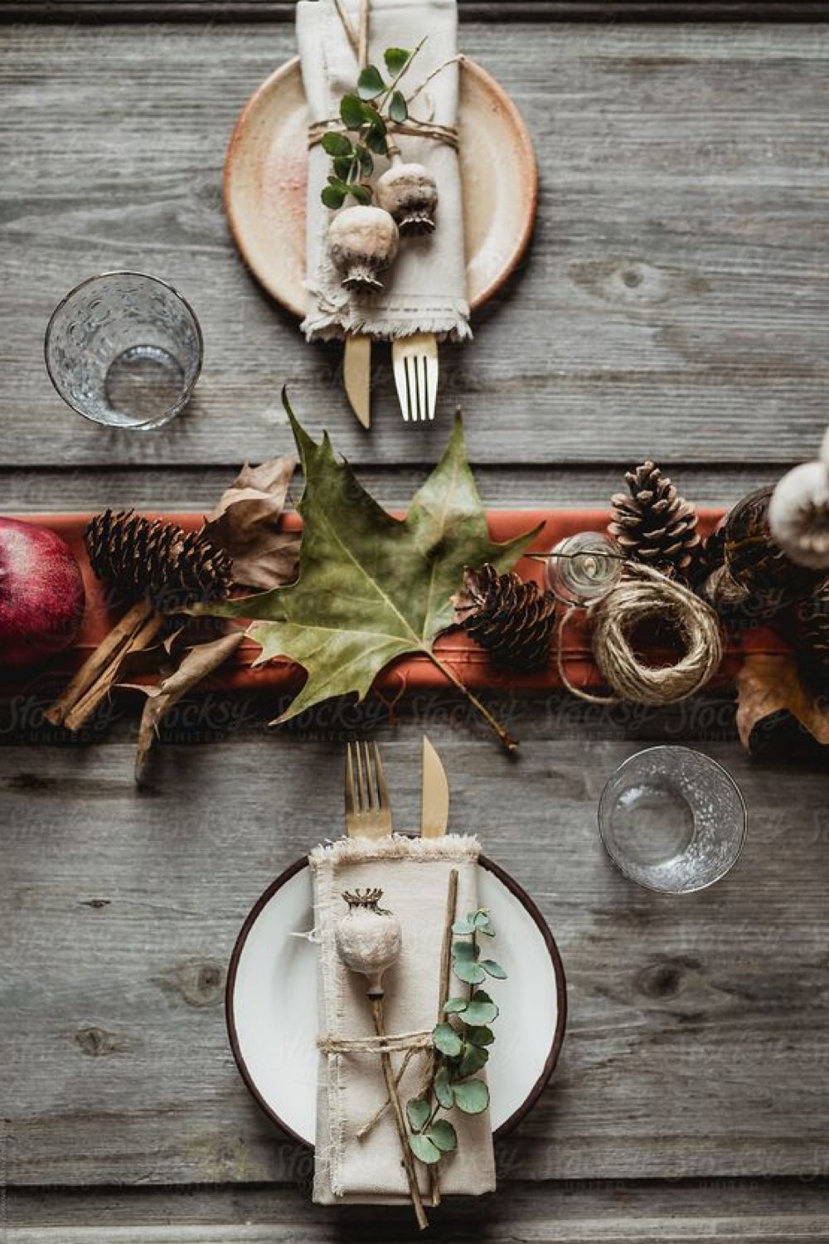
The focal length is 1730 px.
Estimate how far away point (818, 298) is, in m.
1.08
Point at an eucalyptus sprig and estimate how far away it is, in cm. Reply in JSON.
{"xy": [458, 1045], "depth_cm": 97.0}
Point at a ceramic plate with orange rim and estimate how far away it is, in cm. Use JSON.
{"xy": [285, 184], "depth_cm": 105.8}
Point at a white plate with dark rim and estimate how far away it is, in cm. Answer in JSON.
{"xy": [293, 1002], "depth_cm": 101.7}
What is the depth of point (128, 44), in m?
1.07
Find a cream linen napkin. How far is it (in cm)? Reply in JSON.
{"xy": [403, 1014], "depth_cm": 100.1}
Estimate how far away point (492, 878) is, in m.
1.02
